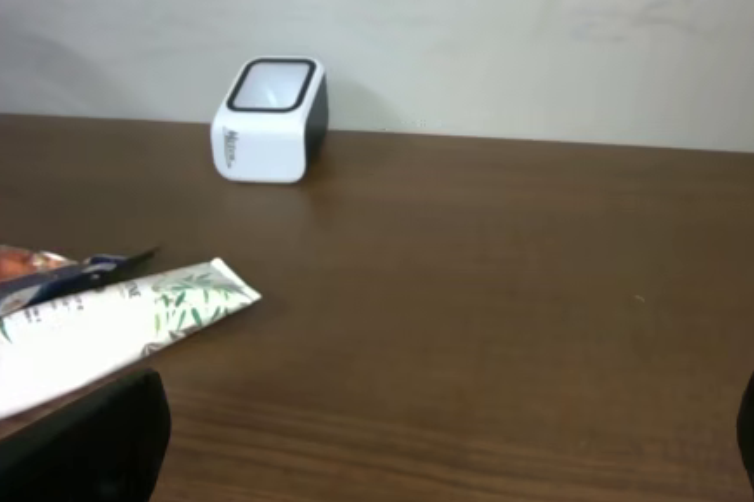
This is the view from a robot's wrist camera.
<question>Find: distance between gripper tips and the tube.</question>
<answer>30.1 cm</answer>
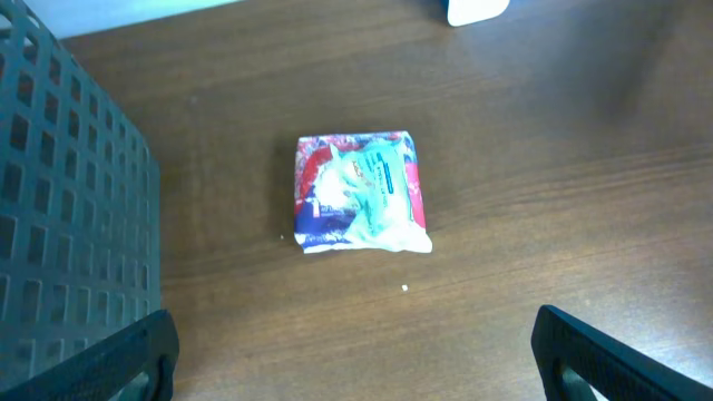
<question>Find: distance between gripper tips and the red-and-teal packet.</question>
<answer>27.2 cm</answer>
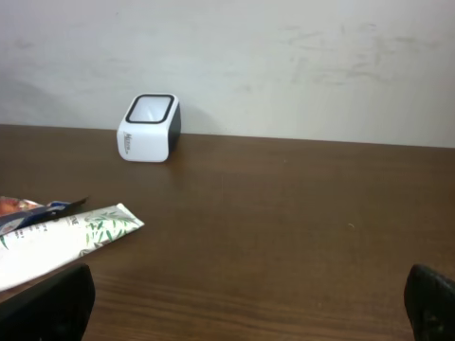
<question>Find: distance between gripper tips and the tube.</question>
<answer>30.1 cm</answer>
